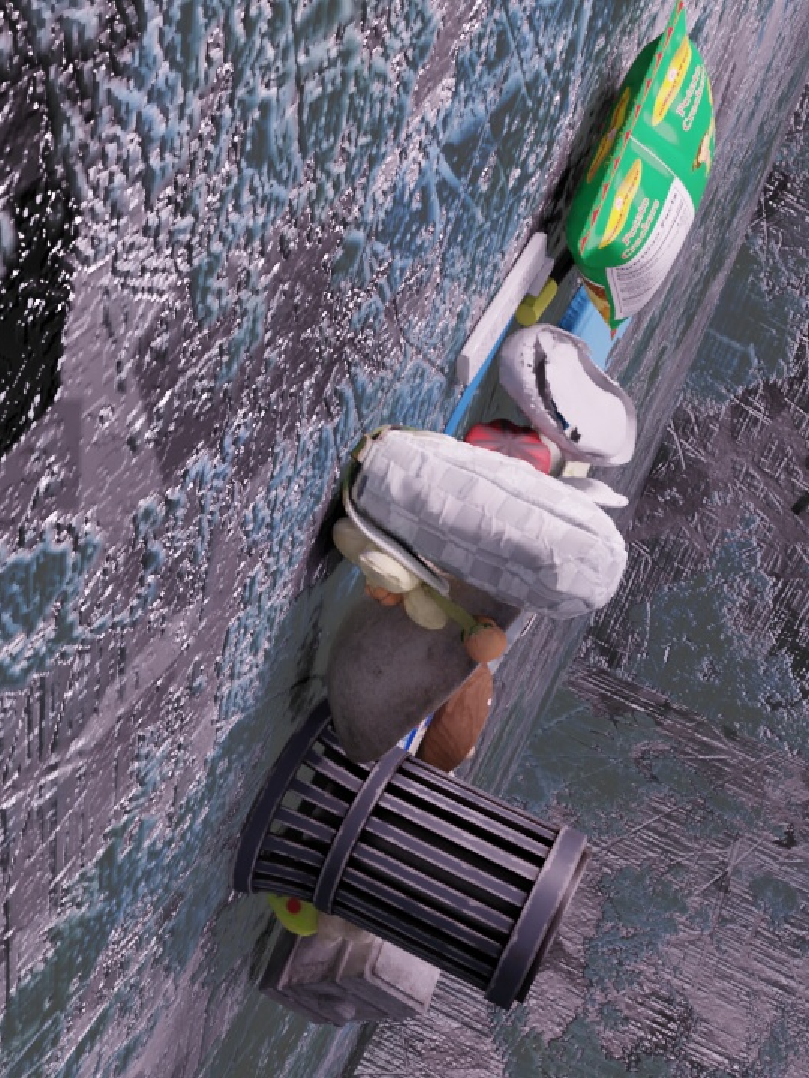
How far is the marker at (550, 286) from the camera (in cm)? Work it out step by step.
Edge pixels: (570, 254), (520, 326)
Real size parallel to the image plane ≈ 7.0 cm
Apparent size = √((570 − 520)² + (326 − 254)²) = 88 px
Focal length ≈ 1370 px
Distance from the camera = focal length × real size / apparent size = 1370 × 7.0 / 88 = 109.0 cm
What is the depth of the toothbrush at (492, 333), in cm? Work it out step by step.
Edge pixels: (548, 240), (444, 431)
Real size parallel to the image plane ≈ 16.4 cm
Apparent size = √((548 − 444)² + (431 − 240)²) = 217 px
Distance from the camera = focal length × real size / apparent size = 1370 × 16.4 / 217 = 103.5 cm
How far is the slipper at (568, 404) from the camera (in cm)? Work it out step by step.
Edge pixels: (517, 330), (627, 462)
Real size parallel to the image plane ≈ 14.6 cm
Apparent size = √((627 − 517)² + (462 − 330)²) = 172 px
Distance from the camera = focal length × real size / apparent size = 1370 × 14.6 / 172 = 116.3 cm
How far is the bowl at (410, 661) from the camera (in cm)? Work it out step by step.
Edge pixels: (483, 590), (348, 756)
Real size parallel to the image plane ≈ 14.8 cm
Apparent size = √((483 − 348)² + (756 − 590)²) = 214 px
Distance from the camera = focal length × real size / apparent size = 1370 × 14.8 / 214 = 94.7 cm
